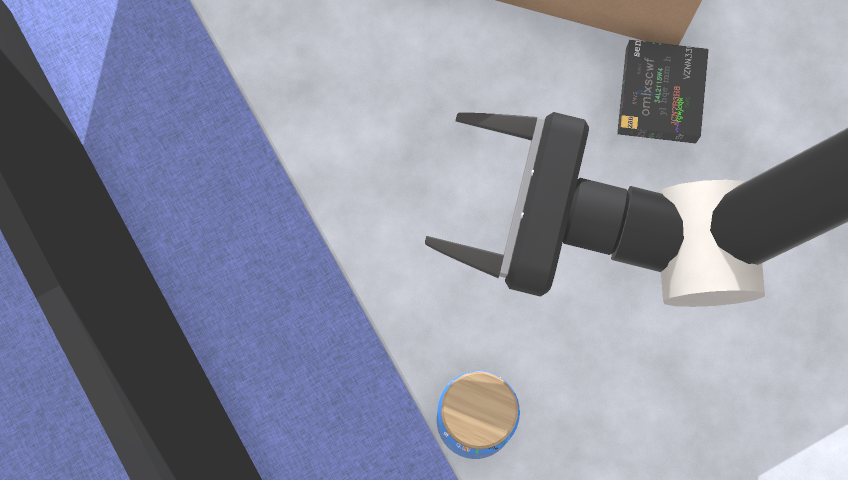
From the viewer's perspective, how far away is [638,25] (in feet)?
4.41

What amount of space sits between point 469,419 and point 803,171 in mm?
319

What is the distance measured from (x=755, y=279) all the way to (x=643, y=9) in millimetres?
279

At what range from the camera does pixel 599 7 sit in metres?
1.33

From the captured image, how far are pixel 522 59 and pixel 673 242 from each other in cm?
28.9

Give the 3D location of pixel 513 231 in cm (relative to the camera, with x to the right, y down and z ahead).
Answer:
(6.8, -0.6, 117.3)

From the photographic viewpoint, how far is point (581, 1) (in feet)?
4.36

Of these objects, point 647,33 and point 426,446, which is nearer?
point 647,33

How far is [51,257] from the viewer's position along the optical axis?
1187 mm

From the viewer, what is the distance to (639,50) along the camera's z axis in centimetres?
134.8

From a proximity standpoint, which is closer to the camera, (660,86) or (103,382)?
(103,382)

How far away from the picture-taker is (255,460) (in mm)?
2019

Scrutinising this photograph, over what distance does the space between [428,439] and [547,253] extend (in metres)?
0.91

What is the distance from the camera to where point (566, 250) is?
1.34m

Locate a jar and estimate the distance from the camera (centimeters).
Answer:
(477, 414), 120.0 centimeters

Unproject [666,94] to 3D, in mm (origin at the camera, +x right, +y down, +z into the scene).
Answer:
(212, -127, 1341)

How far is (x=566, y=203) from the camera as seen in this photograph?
1162mm
